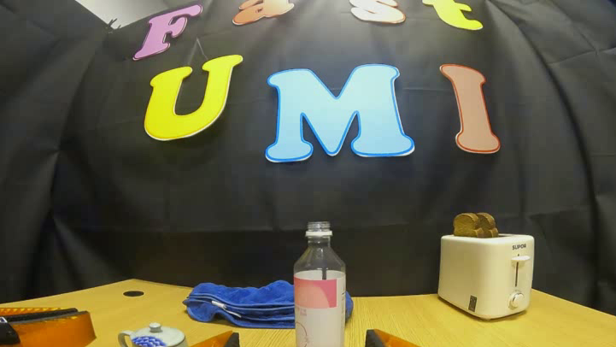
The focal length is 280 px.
What depth does the camera see the white toaster at <486, 273> at?
=> 34.8 centimeters
What's the depth to the teapot at <153, 344>?
=> 17.9 centimeters
What's the straight distance from the teapot at <153, 344> over to the bottle at <319, 306>?
=> 17.5 centimeters
